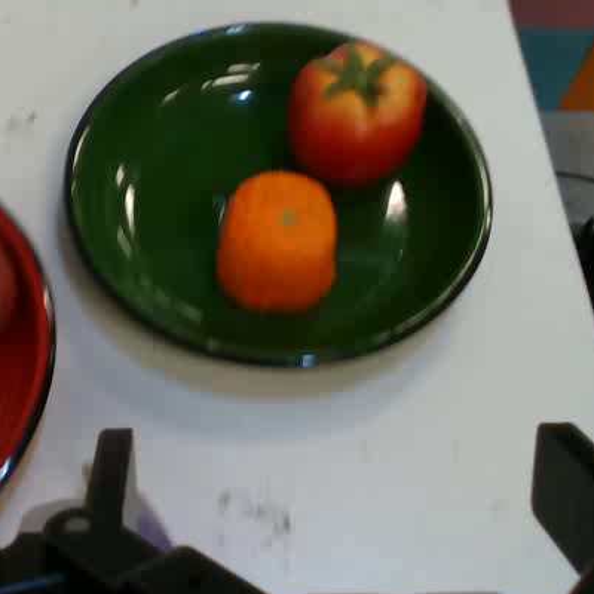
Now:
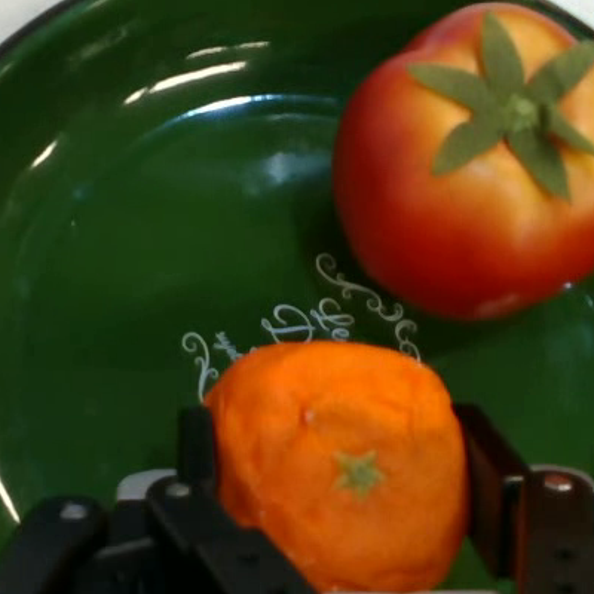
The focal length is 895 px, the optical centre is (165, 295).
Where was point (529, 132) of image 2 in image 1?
[364, 86]
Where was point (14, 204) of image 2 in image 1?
[132, 134]
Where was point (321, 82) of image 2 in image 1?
[286, 91]
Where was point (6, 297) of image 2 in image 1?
[126, 174]
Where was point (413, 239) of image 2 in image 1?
[316, 133]
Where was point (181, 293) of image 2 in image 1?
[211, 178]
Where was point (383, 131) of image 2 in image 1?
[304, 87]
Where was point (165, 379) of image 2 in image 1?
[201, 213]
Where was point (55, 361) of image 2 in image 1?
[148, 203]
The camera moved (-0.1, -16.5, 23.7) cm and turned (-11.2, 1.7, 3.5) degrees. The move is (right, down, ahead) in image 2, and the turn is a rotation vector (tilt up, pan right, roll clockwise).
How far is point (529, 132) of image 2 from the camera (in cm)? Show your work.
Same point in image 1: (364, 86)
Lens distortion: small
Corrected for the turn = (364, 86) rotated by (11.2, -1.7, -3.5) degrees = (330, -120)
Disparity in y = -120 − 132 = -252 px
Pixels from centre = -120 − 295 = -415 px
Depth = (focal length × move down − pixels from centre × move ahead) ÷ disparity = (895 × (-16.5) − (-415) × 23.7) ÷ (-252) = (-14767.5 − (-9835.5)) ÷ (-252) = -4932 ÷ (-252) = 19.6 cm
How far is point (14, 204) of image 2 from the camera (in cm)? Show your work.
Same point in image 1: (132, 134)
Lens distortion: small
Corrected for the turn = (132, 134) rotated by (11.2, -1.7, -3.5) degrees = (87, -53)
Disparity in y = -53 − 204 = -257 px
Pixels from centre = -53 − 295 = -348 px
Depth = (focal length × move down − pixels from centre × move ahead) ÷ disparity = (895 × (-16.5) − (-348) × 23.7) ÷ (-257) = (-14767.5 − (-8247.6)) ÷ (-257) = -6519.9 ÷ (-257) = 25.4 cm
